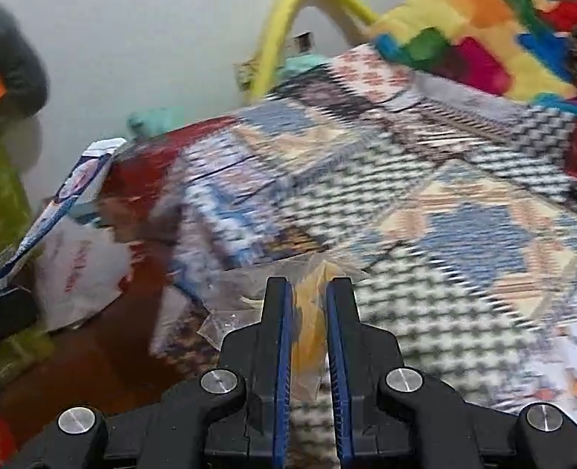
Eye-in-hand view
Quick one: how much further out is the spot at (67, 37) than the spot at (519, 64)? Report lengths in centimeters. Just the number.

30.8

